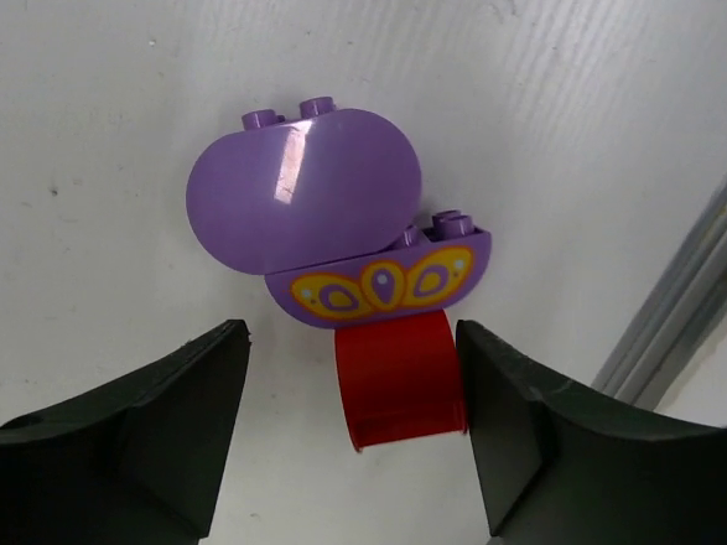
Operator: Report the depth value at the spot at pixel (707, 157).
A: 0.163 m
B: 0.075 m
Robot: A
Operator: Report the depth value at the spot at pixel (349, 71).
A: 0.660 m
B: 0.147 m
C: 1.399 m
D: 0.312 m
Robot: B
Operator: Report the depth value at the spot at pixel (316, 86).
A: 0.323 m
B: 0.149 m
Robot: B
